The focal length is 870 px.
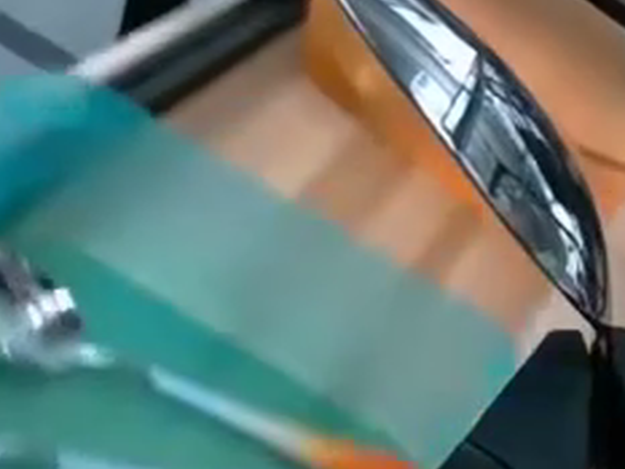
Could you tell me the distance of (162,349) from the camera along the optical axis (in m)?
0.319

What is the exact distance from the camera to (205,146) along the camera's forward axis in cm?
39.0

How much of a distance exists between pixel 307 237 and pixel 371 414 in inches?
3.35

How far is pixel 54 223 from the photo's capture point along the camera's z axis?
34.0cm

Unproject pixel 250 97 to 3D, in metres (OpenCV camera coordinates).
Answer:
(-0.026, -0.064, 0.422)

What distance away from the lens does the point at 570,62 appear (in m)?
0.456

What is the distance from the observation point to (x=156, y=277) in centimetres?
33.7

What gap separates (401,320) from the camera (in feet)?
1.166

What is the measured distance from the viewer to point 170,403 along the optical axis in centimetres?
30.5

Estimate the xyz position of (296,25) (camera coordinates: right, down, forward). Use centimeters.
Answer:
(-0.7, -10.9, 46.6)

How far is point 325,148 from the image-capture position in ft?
1.358

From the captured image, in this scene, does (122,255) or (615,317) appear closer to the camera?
(122,255)

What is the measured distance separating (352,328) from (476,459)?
0.278 metres

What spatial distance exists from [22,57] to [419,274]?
1.515 metres

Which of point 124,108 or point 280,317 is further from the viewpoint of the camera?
point 280,317

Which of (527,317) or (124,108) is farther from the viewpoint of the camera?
(527,317)

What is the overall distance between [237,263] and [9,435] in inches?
3.91

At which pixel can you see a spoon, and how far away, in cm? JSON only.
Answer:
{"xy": [460, 108], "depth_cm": 10.8}
